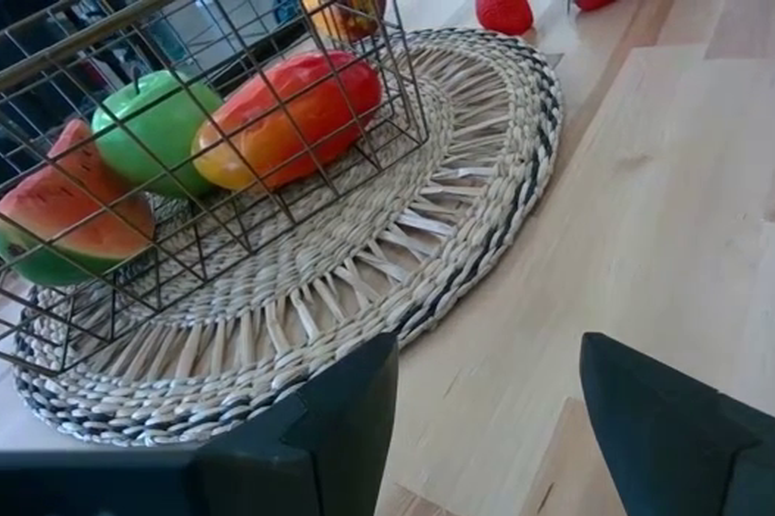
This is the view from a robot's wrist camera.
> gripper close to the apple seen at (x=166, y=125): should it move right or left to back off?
Right.
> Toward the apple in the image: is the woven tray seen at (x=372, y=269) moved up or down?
Up.
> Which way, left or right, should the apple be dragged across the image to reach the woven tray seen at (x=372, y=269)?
Right.
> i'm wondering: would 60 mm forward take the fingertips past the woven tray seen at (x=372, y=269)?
Nope.
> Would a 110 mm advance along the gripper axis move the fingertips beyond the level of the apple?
Nope.
